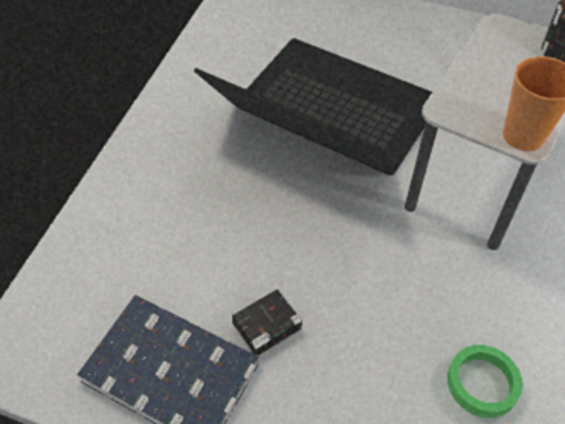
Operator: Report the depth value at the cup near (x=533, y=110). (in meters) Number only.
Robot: 0.96
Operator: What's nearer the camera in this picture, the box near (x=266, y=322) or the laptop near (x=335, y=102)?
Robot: box
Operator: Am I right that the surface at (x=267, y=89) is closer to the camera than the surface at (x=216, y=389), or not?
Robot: No
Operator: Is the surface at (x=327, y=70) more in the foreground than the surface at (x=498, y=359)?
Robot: No
